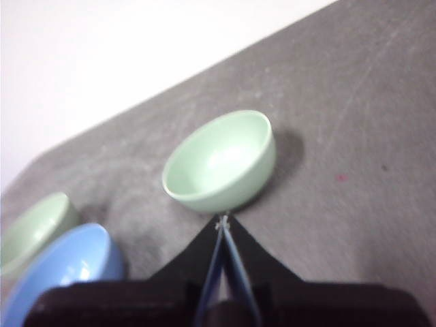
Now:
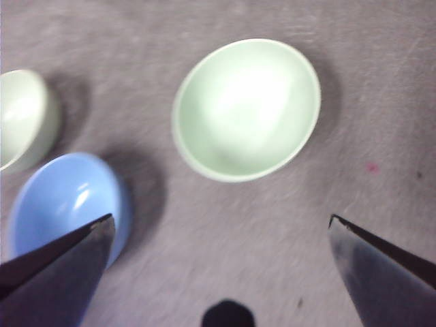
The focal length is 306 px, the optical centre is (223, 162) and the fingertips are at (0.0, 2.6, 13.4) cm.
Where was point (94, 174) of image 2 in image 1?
[94, 243]
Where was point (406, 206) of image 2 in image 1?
[381, 192]
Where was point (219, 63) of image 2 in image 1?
[201, 143]
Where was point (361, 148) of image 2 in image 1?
[328, 169]
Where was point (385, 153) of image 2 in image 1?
[349, 165]
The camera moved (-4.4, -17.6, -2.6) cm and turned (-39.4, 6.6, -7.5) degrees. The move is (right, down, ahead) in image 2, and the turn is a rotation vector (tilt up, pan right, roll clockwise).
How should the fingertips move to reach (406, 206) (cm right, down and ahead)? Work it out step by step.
Match in image 1: (381, 192)
Lens distortion: small
Corrected for the turn = (381, 192) rotated by (39.4, -6.6, 7.5) degrees = (369, -14)
Shift in y = -14 - 206 = -220 px
Pixels from centre = -14 - 162 = -176 px
Depth = (focal length × move down - pixels from centre × move ahead) / shift = (306 × (-17.6) - (-176) × (-2.6)) / (-220) = (-5385.6 - 457.6) / (-220) = -5843.2 / (-220) = 26.6 cm
Right of the camera = (x - centre x) × depth / focal length = (406 - 223) × 26.6 / 306 = 15.9 cm
Down from the camera = (y - centre y) × depth / focal length = (206 - 162) × 26.6 / 306 = 3.8 cm
From the fingertips = (right, down, depth) - fingertips = (15.9, 3.8, 26.6) - (0.0, 2.6, 13.4) = (15.9, 1.2, 13.2) cm
Would closing now pinch that exact spot? no
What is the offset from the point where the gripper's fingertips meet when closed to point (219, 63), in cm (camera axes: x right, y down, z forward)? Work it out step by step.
Match in image 1: (201, 143)
Lens distortion: small
Corrected for the turn = (201, 143) rotated by (39.4, -6.6, 7.5) degrees = (170, -133)
Shift in y = -133 - 63 = -196 px
Pixels from centre = -133 - 162 = -295 px
Depth = (focal length × move down - pixels from centre × move ahead) / shift = (306 × (-17.6) - (-295) × (-2.6)) / (-196) = (-5385.6 - 767) / (-196) = -6152.6 / (-196) = 31.4 cm
Right of the camera = (x - centre x) × depth / focal length = (219 - 223) × 31.4 / 306 = -0.4 cm
Down from the camera = (y - centre y) × depth / focal length = (63 - 162) × 31.4 / 306 = -10.2 cm
From the fingertips = (right, down, depth) - fingertips = (-0.4, -10.2, 31.4) - (0.0, 2.6, 13.4) = (-0.4, -12.8, 18.0) cm
Would closing now pinch that exact spot? no
